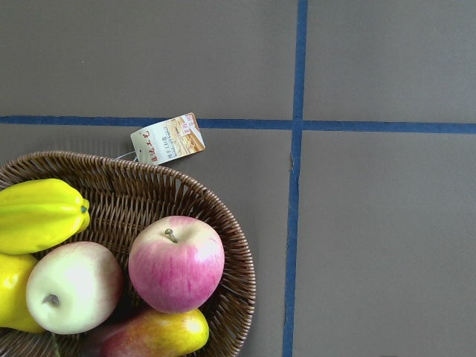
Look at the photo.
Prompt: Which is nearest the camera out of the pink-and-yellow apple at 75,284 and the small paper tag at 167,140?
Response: The pink-and-yellow apple is closer.

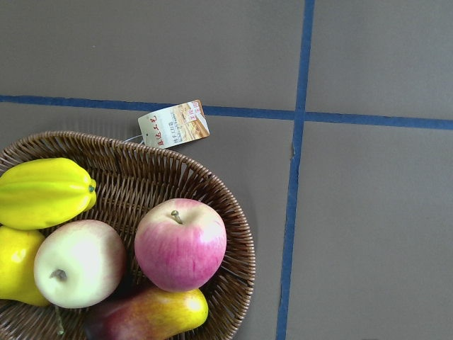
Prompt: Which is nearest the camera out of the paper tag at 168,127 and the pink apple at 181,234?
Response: The pink apple is closer.

